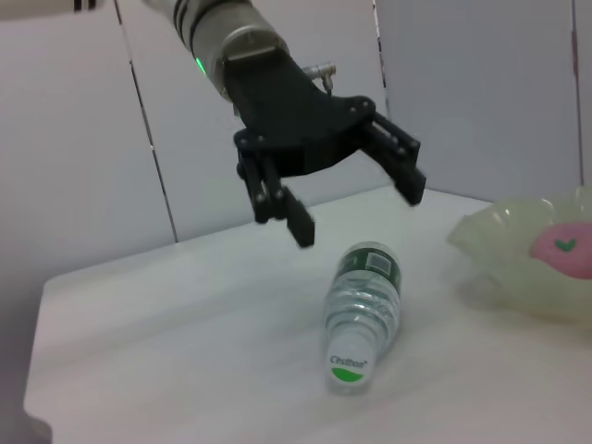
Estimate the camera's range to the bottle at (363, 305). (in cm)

The bottle at (363, 305) sits about 41.4 centimetres away.

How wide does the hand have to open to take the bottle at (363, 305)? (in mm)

Just about 58 millimetres.

